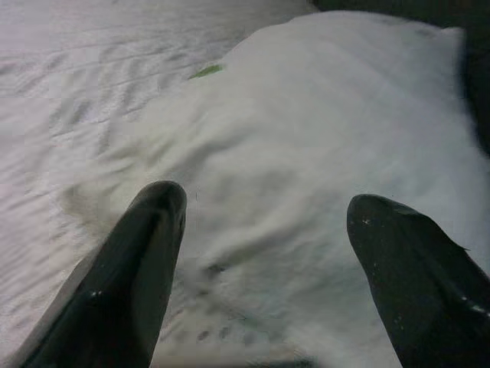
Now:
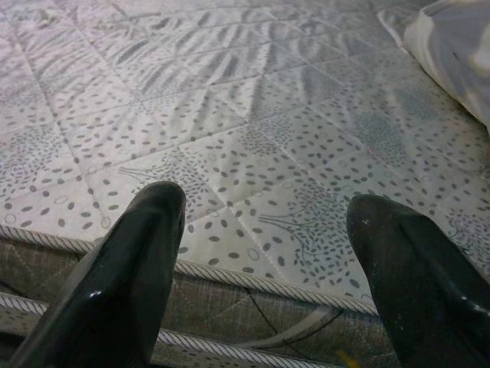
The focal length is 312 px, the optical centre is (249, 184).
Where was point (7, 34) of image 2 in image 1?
out of view
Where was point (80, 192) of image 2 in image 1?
out of view
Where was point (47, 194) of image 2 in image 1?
out of view
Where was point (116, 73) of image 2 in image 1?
out of view
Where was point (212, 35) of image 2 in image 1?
[64, 79]
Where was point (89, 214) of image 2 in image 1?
out of view
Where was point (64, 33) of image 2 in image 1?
out of view
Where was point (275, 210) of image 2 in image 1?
hidden
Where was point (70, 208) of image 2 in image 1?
out of view
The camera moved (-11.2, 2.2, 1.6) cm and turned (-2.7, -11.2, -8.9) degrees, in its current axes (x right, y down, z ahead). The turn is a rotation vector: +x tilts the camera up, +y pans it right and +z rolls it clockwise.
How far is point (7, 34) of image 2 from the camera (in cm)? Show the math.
Same point in image 1: out of view, so can't triangulate
Depth ≈ 49.3 cm
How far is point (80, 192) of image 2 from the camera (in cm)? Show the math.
Same point in image 1: out of view, so can't triangulate
Depth ≈ 28.4 cm
